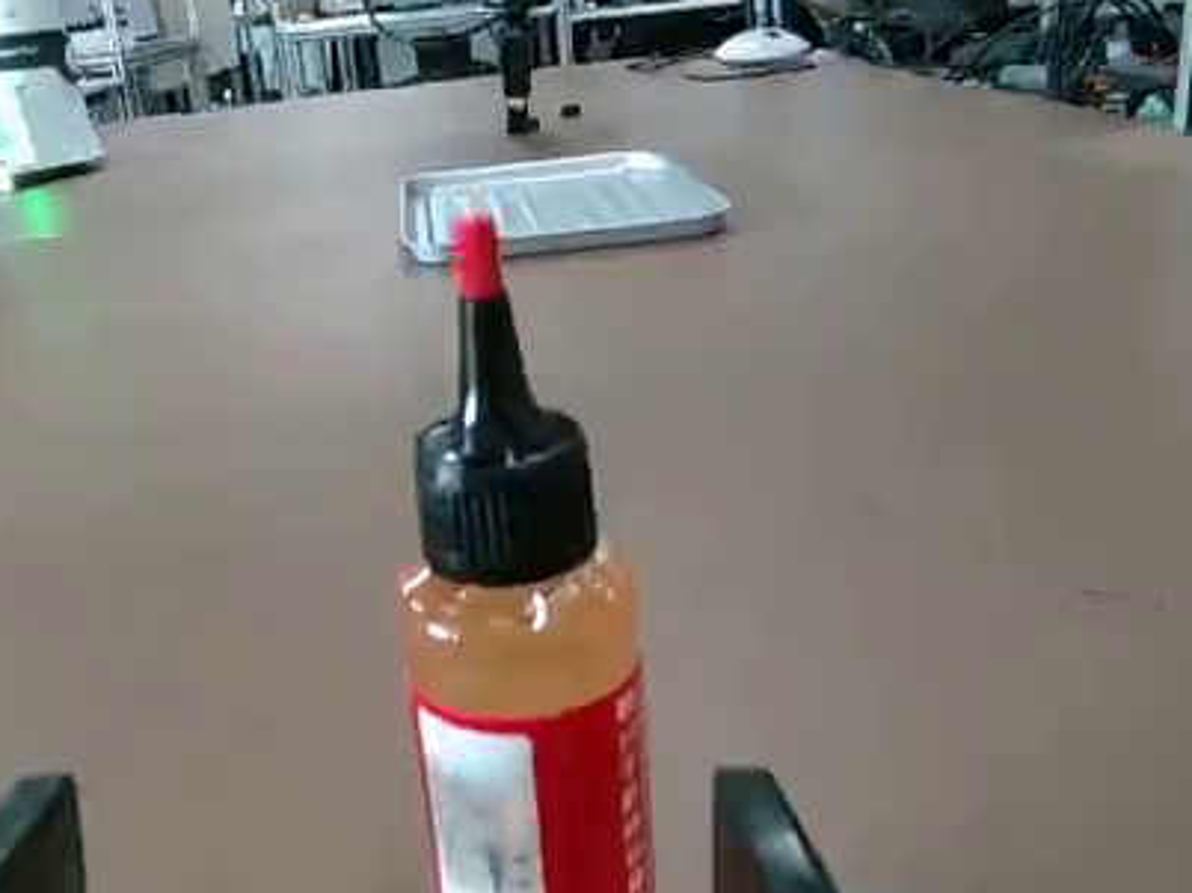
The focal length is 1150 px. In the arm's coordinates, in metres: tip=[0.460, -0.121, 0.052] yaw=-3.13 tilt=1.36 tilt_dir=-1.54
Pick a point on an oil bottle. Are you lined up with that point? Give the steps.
Oil bottle: at (526, 731)
Going straight down, the gripper lands at: (406, 781)
Offset right in the picture ≈ 0.017 m
Offset up in the picture ≈ -0.011 m, ignoring height (the point only appears above the landing spot because of the viewpoint)
Picture right, in the arm's axes = (cos(yaw), sin(yaw)) = (cos(-3.13), sin(-3.13)) = (-1.000, -0.012)
Picture up, in the arm's axes = (-sin(yaw), cos(yaw)) = (0.012, -1.000)
Move = offset right × picture right + offset up × picture up = 0.017 × (-1.000, -0.012) + (-0.011) × (0.012, -1.000) = (-0.017, 0.011) m
New position = tip + move = (0.460, -0.121) + (-0.017, 0.011) = (0.443, -0.110) m
Distance to move = √((-0.017)² + 0.011²) = 0.02025 m
Lined up (within 0.02 m)? 0.02025 ≥ 0.02, so no
